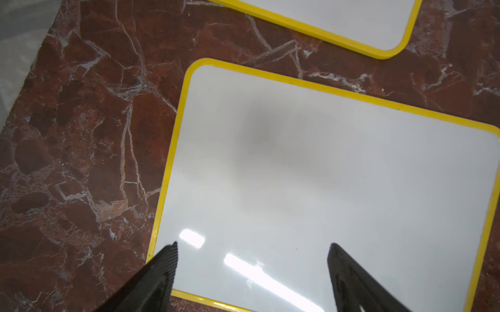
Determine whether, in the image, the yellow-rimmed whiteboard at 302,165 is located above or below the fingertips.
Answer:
In the image, the yellow-rimmed whiteboard at 302,165 is above the fingertips.
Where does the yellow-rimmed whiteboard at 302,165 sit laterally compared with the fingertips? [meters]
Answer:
Close to 0.050 m right.
